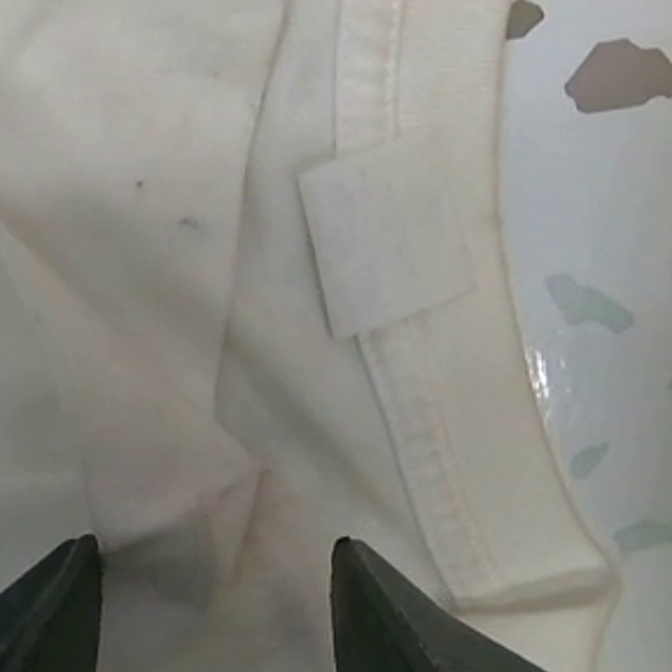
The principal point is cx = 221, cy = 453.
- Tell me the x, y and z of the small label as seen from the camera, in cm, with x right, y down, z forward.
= (2.8, -4.2, 16.2)
